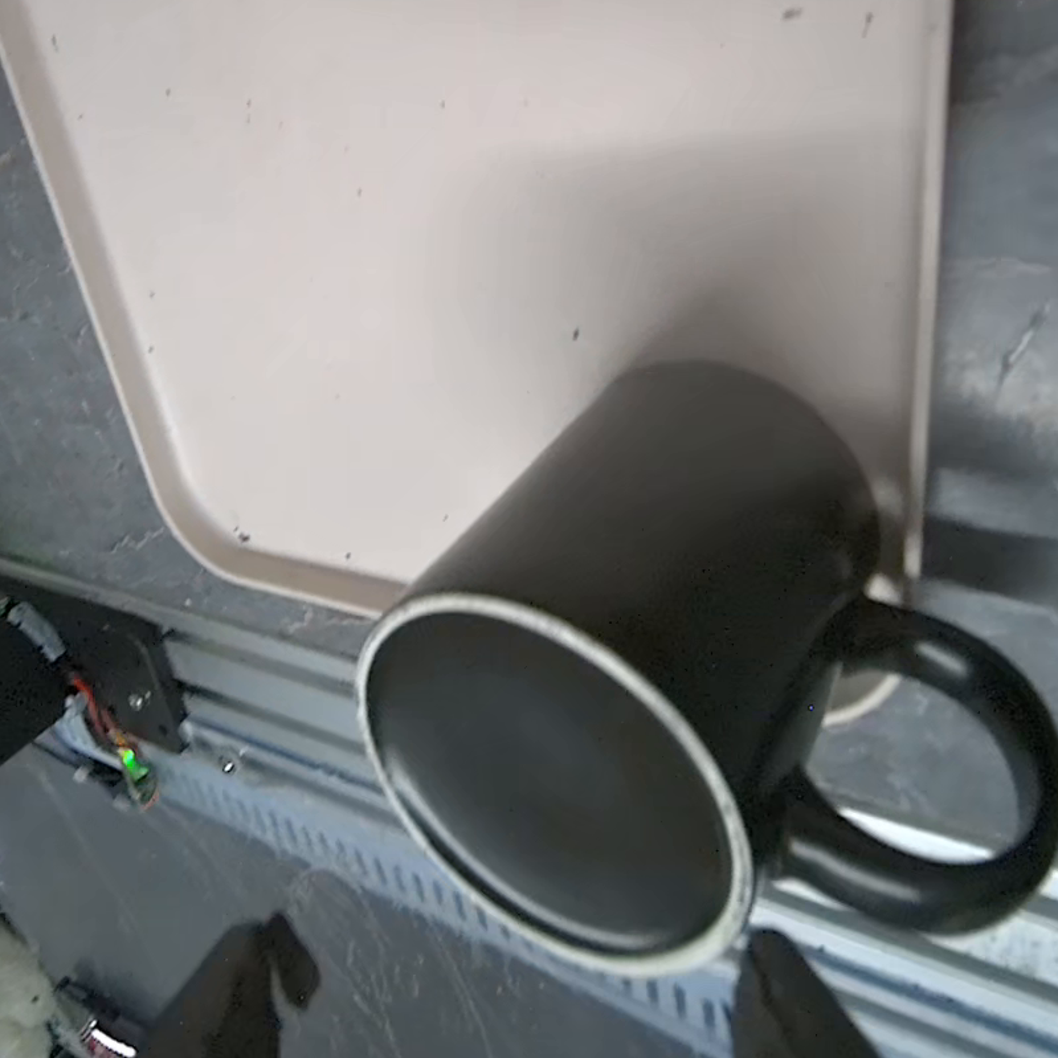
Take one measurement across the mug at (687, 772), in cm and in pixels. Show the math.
Actual size ≈ 9.3 cm
Edges: (526, 934), (865, 595)
Size in the image = √((865 − 526)² + (934 − 595)²) = 479 px
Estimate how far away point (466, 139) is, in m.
0.220
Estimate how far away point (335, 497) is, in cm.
30.6
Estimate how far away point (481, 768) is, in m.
0.165
